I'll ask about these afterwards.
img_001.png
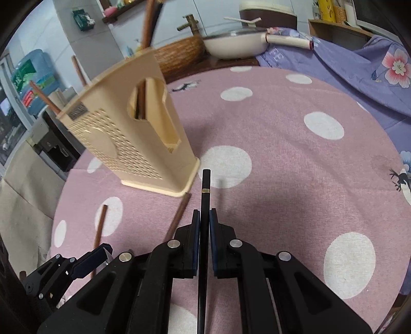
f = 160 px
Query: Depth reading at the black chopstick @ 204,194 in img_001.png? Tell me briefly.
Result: Its depth is about 13.5 centimeters.
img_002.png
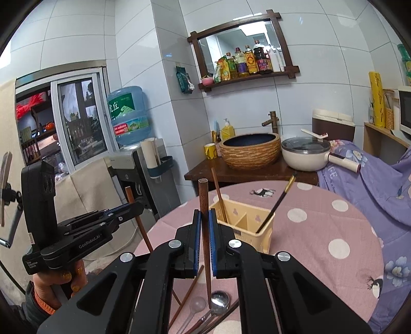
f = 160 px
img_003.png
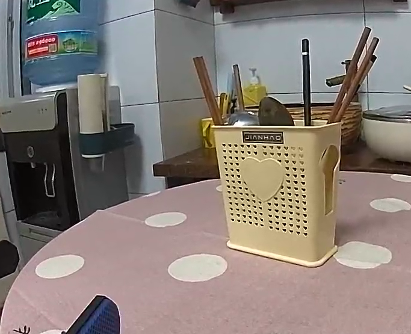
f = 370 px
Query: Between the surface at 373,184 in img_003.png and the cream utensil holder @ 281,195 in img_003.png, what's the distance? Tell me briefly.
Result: They're about 38.7 centimeters apart.
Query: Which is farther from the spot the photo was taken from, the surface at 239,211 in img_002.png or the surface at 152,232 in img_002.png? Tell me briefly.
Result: The surface at 152,232 in img_002.png.
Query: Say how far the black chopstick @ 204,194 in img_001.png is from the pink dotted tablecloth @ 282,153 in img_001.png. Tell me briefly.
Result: Somewhere around 11.8 centimeters.
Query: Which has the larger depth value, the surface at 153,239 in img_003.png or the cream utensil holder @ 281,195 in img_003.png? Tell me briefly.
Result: The farther one is the surface at 153,239 in img_003.png.
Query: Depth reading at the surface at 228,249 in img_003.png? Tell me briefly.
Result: Its depth is about 46.3 centimeters.
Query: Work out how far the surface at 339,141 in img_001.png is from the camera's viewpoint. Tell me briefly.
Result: 16.3 centimeters or so.
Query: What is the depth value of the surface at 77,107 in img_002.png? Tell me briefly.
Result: It's roughly 83.1 centimeters from the lens.
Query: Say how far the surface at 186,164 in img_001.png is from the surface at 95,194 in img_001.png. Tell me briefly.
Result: Just about 20.9 centimeters.
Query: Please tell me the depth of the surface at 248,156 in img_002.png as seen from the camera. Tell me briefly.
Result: 80.3 centimeters.
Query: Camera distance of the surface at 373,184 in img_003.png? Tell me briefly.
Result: Roughly 68.9 centimeters from the viewpoint.
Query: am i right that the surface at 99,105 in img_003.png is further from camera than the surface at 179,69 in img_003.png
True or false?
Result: false
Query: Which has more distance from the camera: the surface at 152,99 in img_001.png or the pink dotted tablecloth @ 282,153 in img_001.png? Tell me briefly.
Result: That's the pink dotted tablecloth @ 282,153 in img_001.png.
